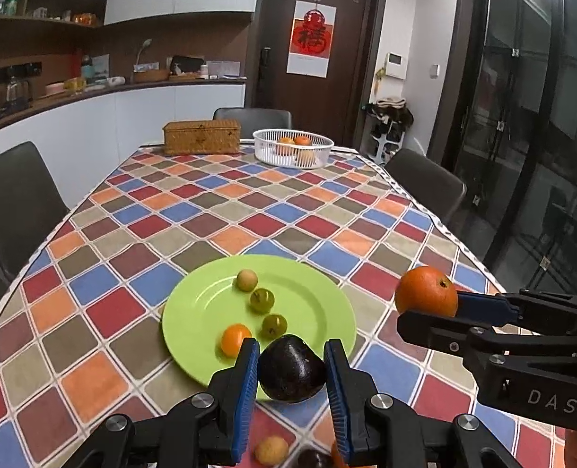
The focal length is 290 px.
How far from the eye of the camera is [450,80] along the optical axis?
1516 mm

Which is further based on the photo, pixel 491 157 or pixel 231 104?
pixel 231 104

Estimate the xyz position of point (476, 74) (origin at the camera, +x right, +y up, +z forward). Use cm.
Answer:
(120.4, 109.8, 140.4)

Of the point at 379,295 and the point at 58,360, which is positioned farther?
the point at 379,295

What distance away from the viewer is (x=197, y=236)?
1.560ft

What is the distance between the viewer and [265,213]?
0.576 m

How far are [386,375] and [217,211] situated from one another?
0.425 m

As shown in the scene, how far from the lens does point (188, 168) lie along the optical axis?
77.7 cm

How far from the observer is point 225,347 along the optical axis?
26.4 cm

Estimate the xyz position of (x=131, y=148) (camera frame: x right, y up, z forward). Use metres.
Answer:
(-1.094, 0.633, 1.784)

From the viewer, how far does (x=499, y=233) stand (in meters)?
1.267

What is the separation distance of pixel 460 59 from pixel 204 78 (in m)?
1.708

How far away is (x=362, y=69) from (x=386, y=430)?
2.561 metres

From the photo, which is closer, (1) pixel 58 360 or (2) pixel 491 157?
(1) pixel 58 360

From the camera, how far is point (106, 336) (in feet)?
0.900

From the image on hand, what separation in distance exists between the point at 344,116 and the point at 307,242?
220.9cm

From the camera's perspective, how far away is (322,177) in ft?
2.668

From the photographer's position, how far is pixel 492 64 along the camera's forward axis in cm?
125.7

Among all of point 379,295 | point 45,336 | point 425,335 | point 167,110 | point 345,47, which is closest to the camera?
point 425,335

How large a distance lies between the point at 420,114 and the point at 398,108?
18.1 centimetres

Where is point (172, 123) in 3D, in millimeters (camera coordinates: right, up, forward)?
(-403, 400, 917)

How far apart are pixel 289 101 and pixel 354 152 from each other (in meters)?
1.349

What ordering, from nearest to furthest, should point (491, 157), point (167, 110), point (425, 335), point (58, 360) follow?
point (425, 335)
point (58, 360)
point (491, 157)
point (167, 110)
